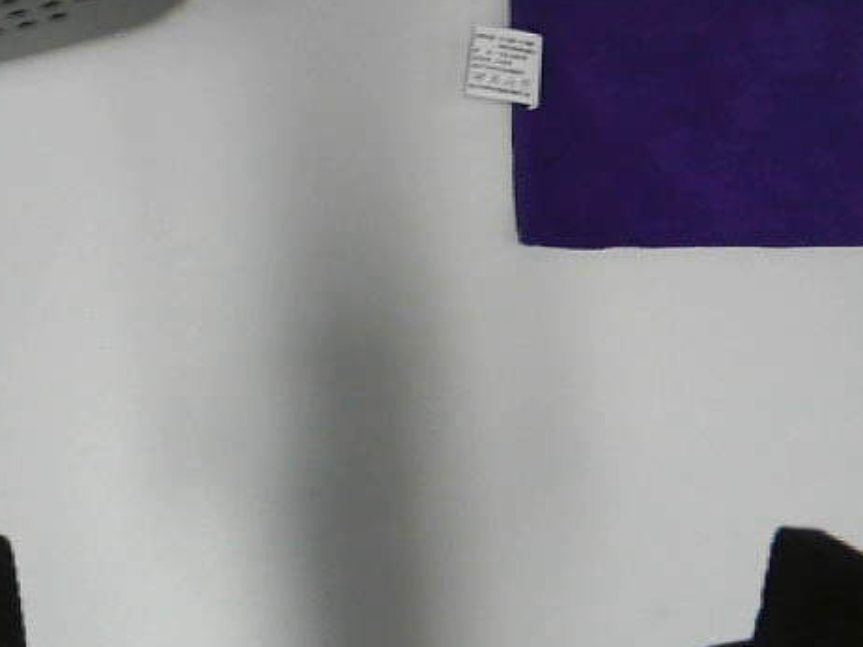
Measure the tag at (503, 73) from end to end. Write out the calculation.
True size ≈ 2.8 cm
Endpoints: (500, 102), (508, 28)
Apparent size = sqrt((508 - 500)^2 + (102 - 28)^2) = 74 px
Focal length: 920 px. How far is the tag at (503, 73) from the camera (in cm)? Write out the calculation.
Distance = focal length * true size / apparent size = 920 * 2.8 / 74 = 34.8 cm
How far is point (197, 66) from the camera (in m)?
0.347
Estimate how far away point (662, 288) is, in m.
0.366
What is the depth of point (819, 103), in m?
0.376
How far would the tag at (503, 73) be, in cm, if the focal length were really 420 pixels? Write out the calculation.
Distance = focal length * true size / apparent size = 420 * 2.8 / 74 = 15.9 cm
